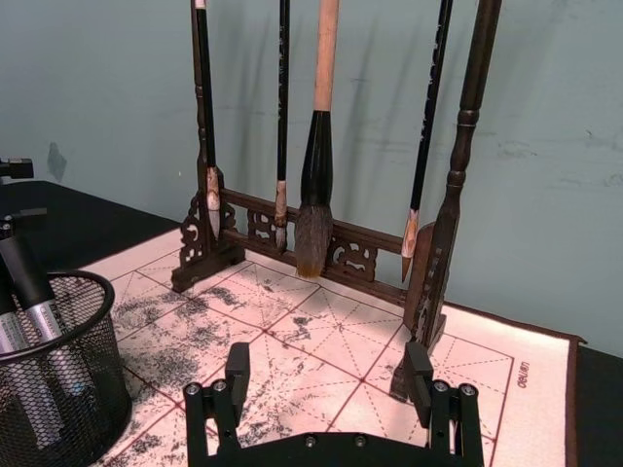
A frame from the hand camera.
what is distance of the point at (119, 174) to the camera
=> approximately 658 millimeters
I want to know how far the point at (255, 313) is from the camera.
=> approximately 383 millimeters
Camera-wise, the point at (73, 32) or the point at (587, 220), which is closer?
=> the point at (587, 220)
checking depth order, the point at (579, 395) or the point at (391, 196) nearer the camera?
=> the point at (579, 395)
From this vantage point, how far off is the point at (526, 184)?
=> approximately 346 millimeters
Measure the point at (579, 395) to the point at (73, 32), straight line.
=> approximately 784 millimeters
